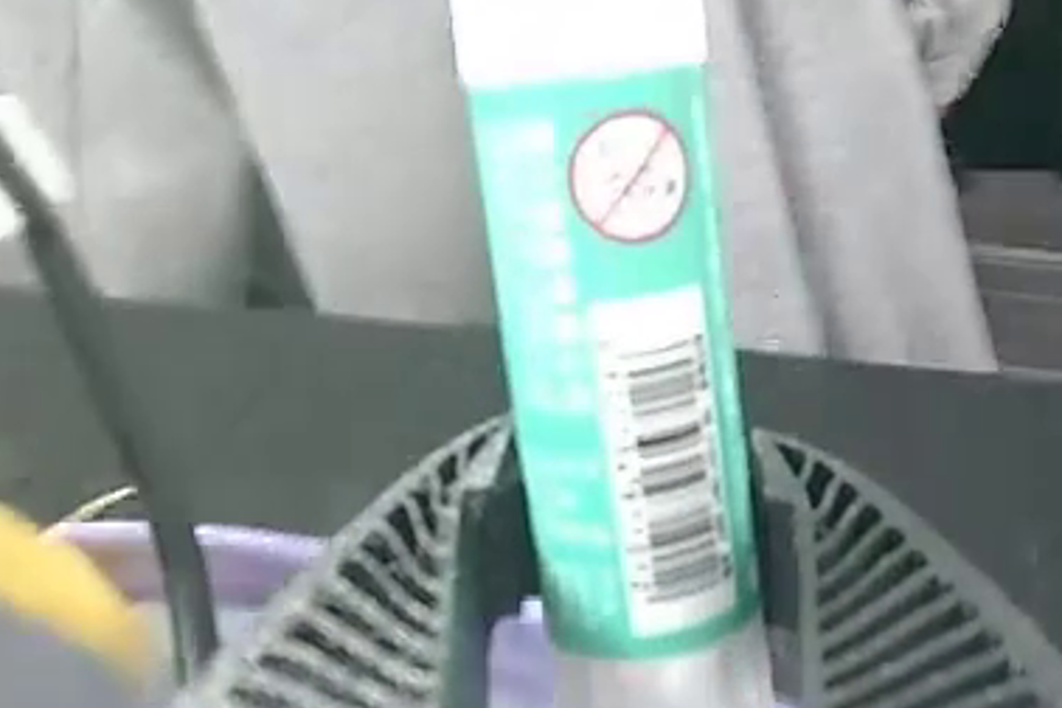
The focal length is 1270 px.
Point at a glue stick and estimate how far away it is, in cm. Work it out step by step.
Position in the image: (608, 285)
Edge pixels: (499, 298), (719, 275)
Apparent size = sqrt((719 - 499)^2 + (298 - 275)^2) = 221 px
True size: about 2.0 cm
Depth = focal length * true size / apparent size = 1270 * 2.0 / 221 = 11.5 cm
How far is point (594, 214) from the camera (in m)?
0.111
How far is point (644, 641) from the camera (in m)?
0.121
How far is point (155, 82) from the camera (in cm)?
65.1
